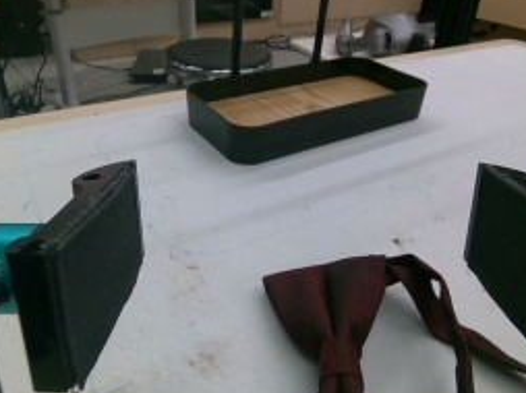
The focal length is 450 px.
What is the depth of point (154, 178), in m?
0.30
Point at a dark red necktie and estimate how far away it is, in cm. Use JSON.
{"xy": [326, 296], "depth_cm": 19.1}
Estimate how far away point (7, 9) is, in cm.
233.2
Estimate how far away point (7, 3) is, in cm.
231.9
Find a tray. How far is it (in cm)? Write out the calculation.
Position in the image: (353, 106)
Edges: (195, 128), (425, 88)
Span in pixels = sqrt((425 - 195)^2 + (128 - 88)^2) = 233 px
Actual span: about 20.0 cm
Depth = focal length * actual span / span in pixels = 450 * 20.0 / 233 = 38.6 cm
